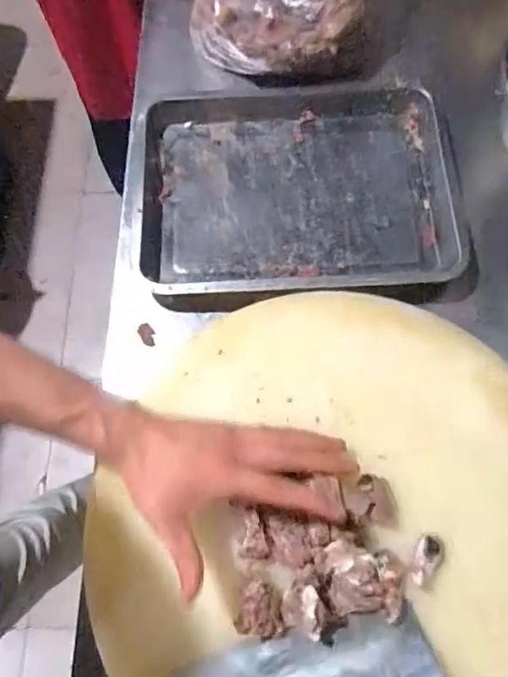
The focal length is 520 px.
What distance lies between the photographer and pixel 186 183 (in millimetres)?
679

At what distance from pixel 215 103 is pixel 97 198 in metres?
1.063

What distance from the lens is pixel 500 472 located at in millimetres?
475

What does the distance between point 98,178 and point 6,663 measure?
53.51 inches

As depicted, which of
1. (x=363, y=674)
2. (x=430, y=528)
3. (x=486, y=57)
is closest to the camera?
(x=363, y=674)

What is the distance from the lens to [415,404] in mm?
515

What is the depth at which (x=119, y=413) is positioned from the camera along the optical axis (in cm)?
44.1

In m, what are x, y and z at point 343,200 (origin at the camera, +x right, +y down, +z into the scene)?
(0.116, -0.178, 0.673)

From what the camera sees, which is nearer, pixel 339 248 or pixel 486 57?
pixel 339 248

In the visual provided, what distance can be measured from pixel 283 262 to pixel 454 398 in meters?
0.257

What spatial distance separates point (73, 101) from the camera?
5.966 feet

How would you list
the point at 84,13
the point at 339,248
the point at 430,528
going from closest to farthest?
1. the point at 430,528
2. the point at 339,248
3. the point at 84,13

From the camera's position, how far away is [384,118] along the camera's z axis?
0.696 metres

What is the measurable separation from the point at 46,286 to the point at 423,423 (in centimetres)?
137.2

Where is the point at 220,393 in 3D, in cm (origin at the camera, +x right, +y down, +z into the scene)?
(-3.4, 5.5, 52.0)

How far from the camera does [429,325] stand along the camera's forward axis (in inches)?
21.17

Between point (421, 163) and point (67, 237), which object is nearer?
point (421, 163)

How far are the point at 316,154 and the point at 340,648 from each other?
56.7cm

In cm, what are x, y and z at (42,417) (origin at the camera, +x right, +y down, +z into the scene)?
(-17.2, 6.4, 42.5)

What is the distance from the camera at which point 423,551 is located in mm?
455

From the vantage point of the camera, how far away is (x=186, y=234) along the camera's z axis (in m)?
0.658

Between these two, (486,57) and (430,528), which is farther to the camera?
(486,57)
